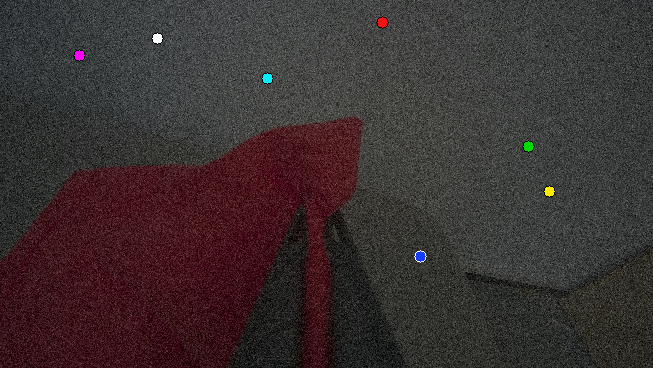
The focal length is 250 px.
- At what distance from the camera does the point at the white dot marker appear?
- 332mm
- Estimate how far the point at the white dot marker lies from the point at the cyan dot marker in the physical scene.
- 154mm
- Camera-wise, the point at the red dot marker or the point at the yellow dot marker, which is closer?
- the point at the red dot marker
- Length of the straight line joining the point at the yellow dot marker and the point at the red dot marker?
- 465mm
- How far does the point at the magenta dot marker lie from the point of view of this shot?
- 341mm
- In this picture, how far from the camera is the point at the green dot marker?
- 432mm
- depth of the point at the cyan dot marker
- 367mm
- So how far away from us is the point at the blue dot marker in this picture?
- 274mm
